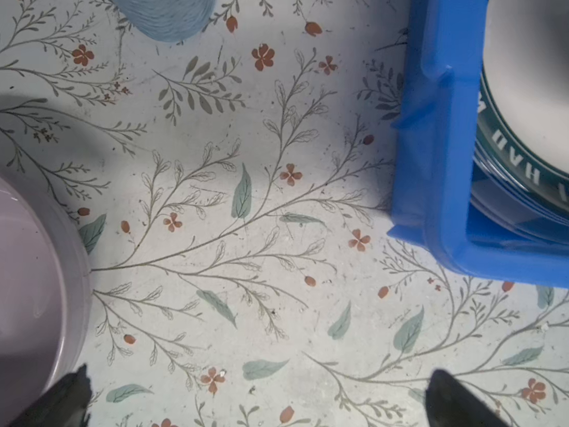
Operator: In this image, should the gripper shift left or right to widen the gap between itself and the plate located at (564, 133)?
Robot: Left
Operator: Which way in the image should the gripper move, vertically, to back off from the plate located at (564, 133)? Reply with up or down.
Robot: Down
